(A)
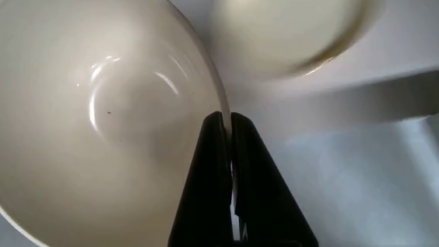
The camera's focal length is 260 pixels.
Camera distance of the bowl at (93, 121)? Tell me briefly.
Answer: Looks like 169 mm.
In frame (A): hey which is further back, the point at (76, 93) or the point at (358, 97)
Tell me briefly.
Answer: The point at (358, 97) is further away.
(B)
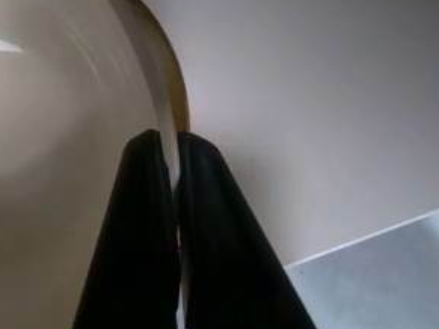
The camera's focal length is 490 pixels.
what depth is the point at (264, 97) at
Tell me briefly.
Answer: Depth: 183 mm.
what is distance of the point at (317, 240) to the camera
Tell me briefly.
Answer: Close to 174 mm.
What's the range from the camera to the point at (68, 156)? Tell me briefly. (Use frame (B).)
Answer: 155 mm, roughly.
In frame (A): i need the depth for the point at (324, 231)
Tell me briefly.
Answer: Roughly 580 mm.
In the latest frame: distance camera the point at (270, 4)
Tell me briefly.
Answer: Close to 186 mm.
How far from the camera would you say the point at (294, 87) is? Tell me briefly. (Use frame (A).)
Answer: About 252 mm from the camera.
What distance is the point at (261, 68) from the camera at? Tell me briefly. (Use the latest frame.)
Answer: I'd say 184 mm.
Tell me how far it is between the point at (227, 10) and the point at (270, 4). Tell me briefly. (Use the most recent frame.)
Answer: approx 16 mm
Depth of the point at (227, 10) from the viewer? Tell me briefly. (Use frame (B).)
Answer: Estimated at 189 mm.
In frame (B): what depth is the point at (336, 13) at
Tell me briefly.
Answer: The depth is 181 mm.
